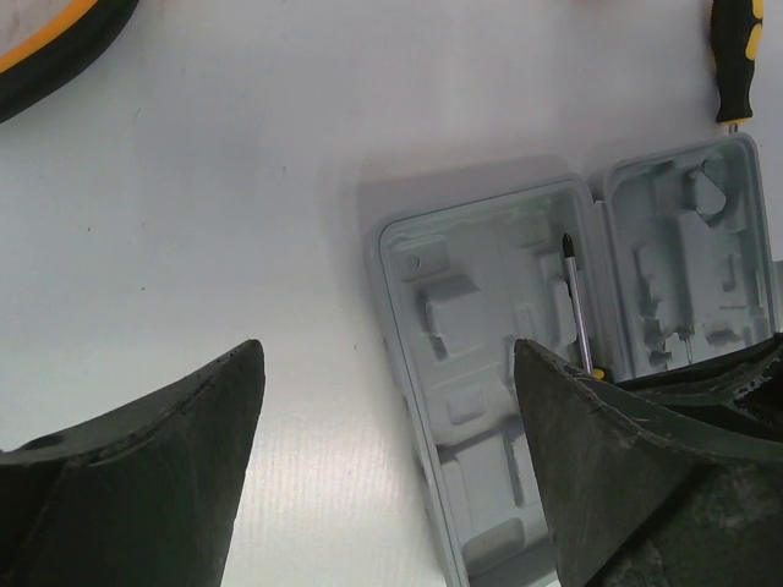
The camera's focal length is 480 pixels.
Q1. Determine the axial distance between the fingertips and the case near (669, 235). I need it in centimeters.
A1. Approx. 11.9 centimeters.

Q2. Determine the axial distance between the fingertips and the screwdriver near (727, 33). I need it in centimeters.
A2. Approx. 21.4 centimeters.

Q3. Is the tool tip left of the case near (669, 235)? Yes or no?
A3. Yes.

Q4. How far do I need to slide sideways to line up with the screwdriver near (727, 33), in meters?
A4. Right: 0.199 meters.

